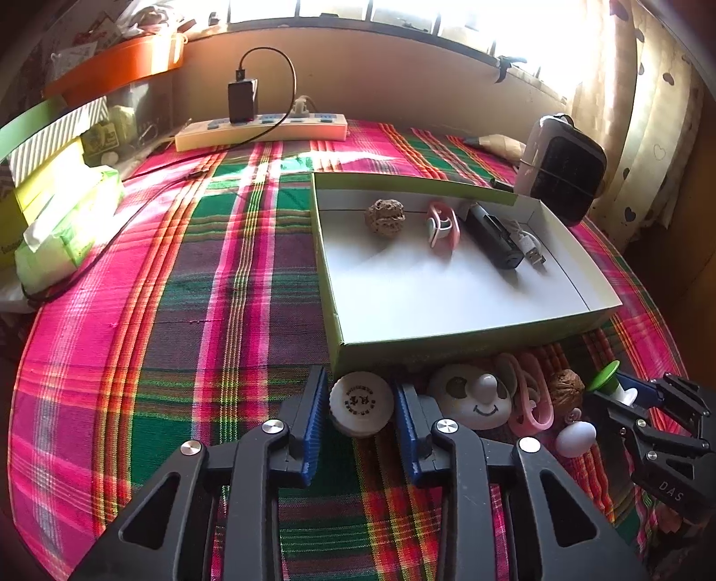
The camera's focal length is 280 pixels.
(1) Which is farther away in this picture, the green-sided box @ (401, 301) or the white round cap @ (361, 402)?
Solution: The green-sided box.
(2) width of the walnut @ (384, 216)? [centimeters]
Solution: 2.8 centimeters.
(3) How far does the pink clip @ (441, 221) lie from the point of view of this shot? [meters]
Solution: 0.205 meters.
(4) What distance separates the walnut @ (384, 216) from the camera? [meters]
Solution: 0.183 meters.
